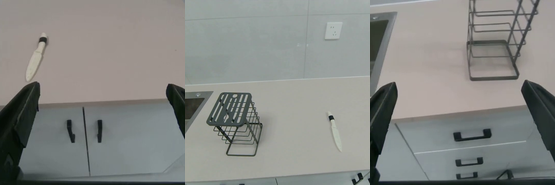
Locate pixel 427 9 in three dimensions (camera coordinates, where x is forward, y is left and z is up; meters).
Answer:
(0.643, 0.136, 0.325)

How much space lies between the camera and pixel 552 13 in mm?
625

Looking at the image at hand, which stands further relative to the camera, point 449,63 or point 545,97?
point 449,63

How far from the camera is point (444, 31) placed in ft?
1.711

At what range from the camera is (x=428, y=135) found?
409mm

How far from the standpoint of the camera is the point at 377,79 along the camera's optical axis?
37.3cm

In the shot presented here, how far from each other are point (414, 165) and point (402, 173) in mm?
117

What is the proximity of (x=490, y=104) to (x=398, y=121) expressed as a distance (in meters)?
0.180

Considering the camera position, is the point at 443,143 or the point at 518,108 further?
the point at 443,143

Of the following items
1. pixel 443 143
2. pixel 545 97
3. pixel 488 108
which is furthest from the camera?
pixel 443 143

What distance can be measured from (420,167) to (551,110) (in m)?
0.644

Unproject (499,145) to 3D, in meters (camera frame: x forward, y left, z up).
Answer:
(0.560, -0.120, -0.177)

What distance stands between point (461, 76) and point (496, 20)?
0.310 m

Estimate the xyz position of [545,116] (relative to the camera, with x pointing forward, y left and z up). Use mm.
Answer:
(102, -48, -15)

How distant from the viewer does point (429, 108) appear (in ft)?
1.050

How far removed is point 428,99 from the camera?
33.3cm

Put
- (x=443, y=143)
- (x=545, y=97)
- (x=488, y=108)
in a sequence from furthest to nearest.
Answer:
(x=443, y=143), (x=488, y=108), (x=545, y=97)

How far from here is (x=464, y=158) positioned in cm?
62.1

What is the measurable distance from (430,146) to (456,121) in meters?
0.158

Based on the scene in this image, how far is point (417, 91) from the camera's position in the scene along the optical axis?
348mm

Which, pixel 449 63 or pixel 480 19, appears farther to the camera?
pixel 480 19

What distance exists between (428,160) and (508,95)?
389 mm

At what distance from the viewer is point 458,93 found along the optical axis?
13.62 inches
